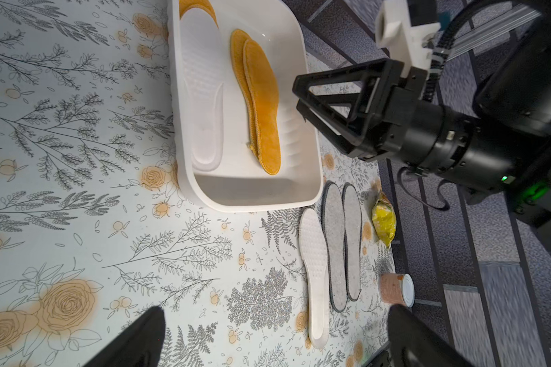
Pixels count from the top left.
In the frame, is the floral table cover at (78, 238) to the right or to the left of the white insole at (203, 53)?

left

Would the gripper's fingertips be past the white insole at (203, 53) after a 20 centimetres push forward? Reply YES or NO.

NO

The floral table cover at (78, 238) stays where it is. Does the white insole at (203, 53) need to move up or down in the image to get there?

down

